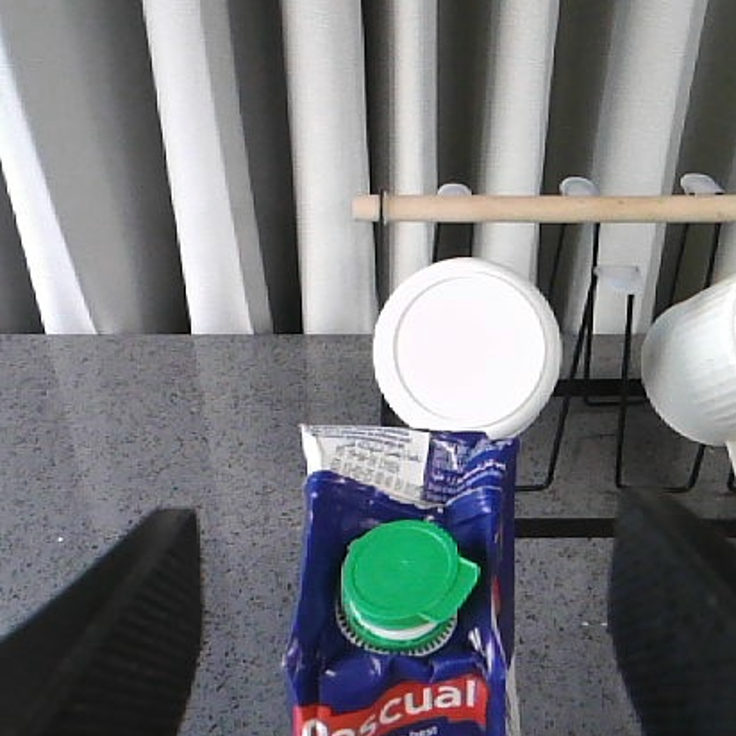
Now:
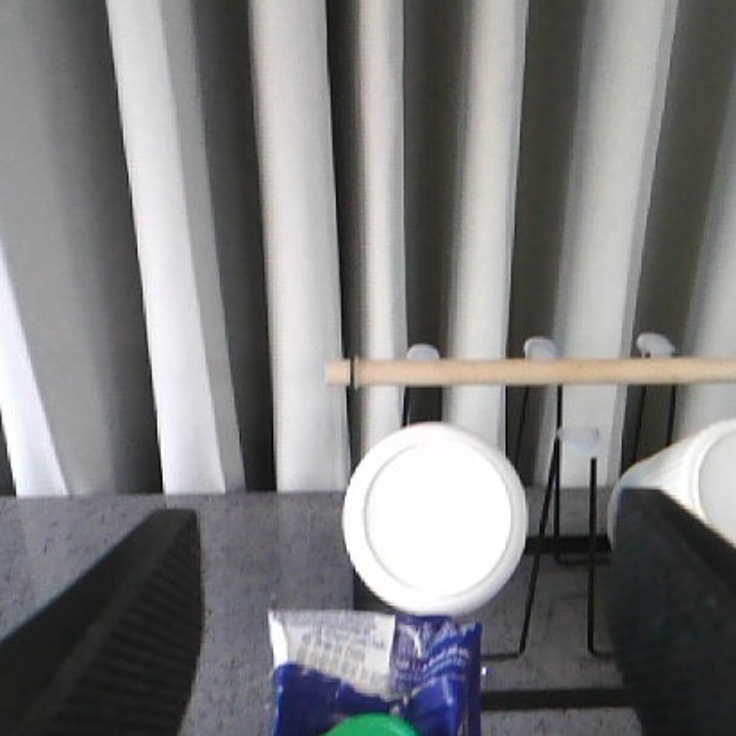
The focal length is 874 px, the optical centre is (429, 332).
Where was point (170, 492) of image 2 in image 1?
[197, 332]
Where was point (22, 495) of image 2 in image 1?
[51, 333]
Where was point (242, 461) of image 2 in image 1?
[268, 307]
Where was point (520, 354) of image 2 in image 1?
[556, 192]
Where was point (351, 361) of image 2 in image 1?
[379, 197]
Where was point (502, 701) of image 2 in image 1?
[528, 528]
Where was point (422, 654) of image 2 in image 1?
[458, 467]
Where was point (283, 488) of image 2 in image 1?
[310, 331]
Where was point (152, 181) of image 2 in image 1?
out of view
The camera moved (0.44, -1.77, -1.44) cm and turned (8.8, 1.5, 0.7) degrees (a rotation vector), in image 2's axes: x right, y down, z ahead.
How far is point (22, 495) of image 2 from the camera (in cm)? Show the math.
Match in image 1: (51, 333)
Lens distortion: small
Corrected for the turn = (51, 333) rotated by (-8.8, -1.5, -0.7) degrees = (19, 474)
Disparity in y = 474 - 495 = -21 px
Pixels from centre = 474 - 332 = 142 px
Depth = (focal length * move down - pixels from centre * move ahead) / disparity = (874 * (-1.77) - 142 * (-1.44)) / (-21) = (-1546.98 - (-204.48)) / (-21) = -1342.5 / (-21) = 63.9 cm
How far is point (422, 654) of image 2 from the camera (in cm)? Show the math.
Match in image 1: (458, 467)
Lens distortion: small
Corrected for the turn = (458, 467) rotated by (-8.8, -1.5, -0.7) degrees = (438, 609)
Disparity in y = 609 - 654 = -45 px
Pixels from centre = 609 - 332 = 277 px
Depth = (focal length * move down - pixels from centre * move ahead) / disparity = (874 * (-1.77) - 277 * (-1.44)) / (-45) = (-1546.98 - (-398.88)) / (-45) = -1148.1 / (-45) = 25.5 cm
